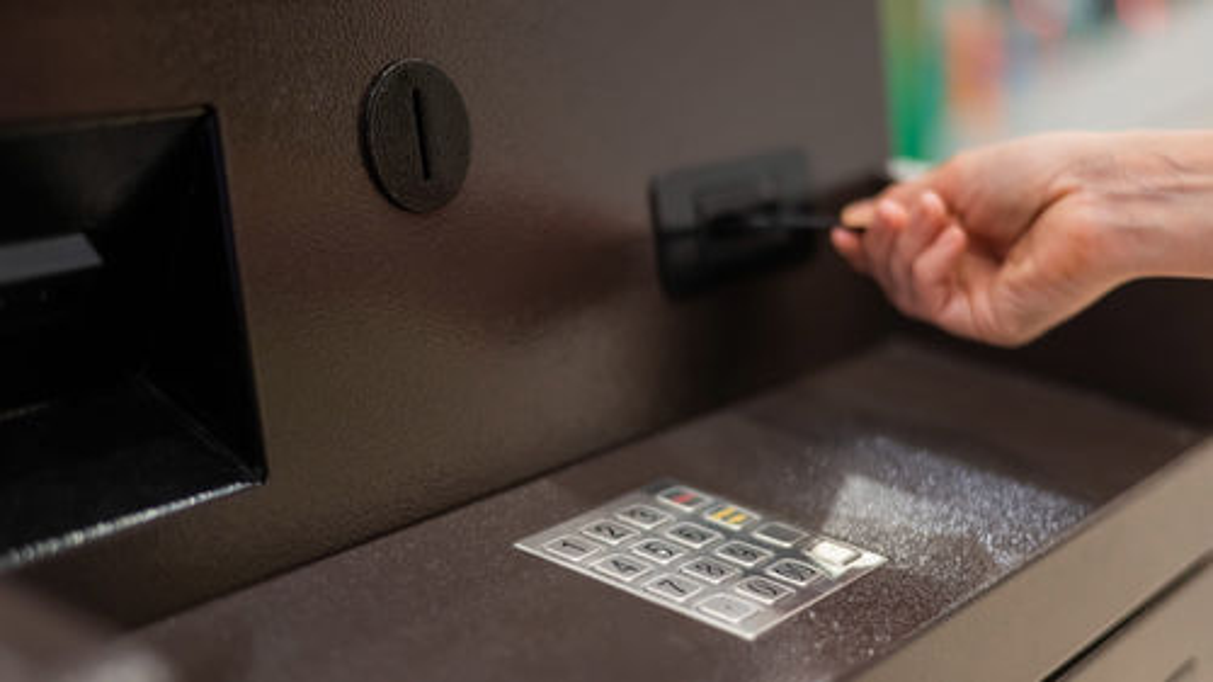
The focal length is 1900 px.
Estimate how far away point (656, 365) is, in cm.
85.2
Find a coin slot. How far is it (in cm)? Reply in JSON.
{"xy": [420, 134], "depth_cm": 74.1}
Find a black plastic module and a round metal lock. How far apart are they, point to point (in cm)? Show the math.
Black plastic module: at (714, 207), depth ≈ 86.5 cm
Round metal lock: at (416, 134), depth ≈ 74.0 cm
Offset in the image plane ≈ 12.5 cm
Depth offset = 86.5 - 74.0 = 12.5 cm
Straight-line distance = √(offset in the image plane² + depth offset²) = √(12.5² + 12.5²) = 17.7 cm
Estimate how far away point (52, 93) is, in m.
0.646
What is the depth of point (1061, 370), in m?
0.920
